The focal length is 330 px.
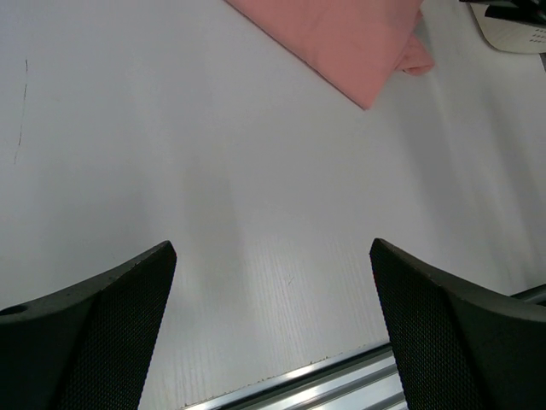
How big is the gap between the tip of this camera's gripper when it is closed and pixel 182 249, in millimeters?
181

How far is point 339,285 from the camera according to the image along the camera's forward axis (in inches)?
14.06

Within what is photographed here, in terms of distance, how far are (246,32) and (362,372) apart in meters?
0.396

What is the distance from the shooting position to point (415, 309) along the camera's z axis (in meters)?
0.104

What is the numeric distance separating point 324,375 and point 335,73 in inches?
13.43

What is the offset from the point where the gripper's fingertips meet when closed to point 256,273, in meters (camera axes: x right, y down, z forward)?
(-0.017, 0.047, 0.179)

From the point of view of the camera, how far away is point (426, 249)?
409mm

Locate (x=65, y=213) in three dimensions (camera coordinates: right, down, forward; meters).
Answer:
(-0.179, 0.005, 0.280)

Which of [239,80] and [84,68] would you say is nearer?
[84,68]

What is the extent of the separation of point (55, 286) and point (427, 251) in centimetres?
39.2

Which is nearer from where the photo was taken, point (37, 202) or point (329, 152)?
point (37, 202)

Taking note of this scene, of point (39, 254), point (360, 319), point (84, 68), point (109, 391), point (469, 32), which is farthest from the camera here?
point (469, 32)

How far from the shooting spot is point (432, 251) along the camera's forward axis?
16.20 inches

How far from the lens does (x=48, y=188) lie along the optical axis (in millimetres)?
280

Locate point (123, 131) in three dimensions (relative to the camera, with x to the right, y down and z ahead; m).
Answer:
(-0.143, -0.072, 0.311)

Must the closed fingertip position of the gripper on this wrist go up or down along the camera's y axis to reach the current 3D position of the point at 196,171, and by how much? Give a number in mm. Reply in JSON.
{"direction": "up", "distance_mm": 54}

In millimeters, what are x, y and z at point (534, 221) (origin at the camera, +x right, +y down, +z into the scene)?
(387, 21, 493)

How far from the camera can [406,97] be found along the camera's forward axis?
0.452m

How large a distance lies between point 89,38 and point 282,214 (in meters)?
0.255

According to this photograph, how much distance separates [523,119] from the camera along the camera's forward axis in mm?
536

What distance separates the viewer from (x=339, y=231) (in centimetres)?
37.1

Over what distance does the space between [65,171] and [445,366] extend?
0.312 meters

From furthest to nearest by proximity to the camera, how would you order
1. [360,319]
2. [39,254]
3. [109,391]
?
[360,319] → [39,254] → [109,391]

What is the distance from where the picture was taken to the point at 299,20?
40.5 cm

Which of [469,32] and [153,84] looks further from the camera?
[469,32]

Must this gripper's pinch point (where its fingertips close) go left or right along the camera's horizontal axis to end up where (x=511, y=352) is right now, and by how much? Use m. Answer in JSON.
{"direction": "right", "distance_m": 0.046}

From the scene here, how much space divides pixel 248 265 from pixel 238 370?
96mm
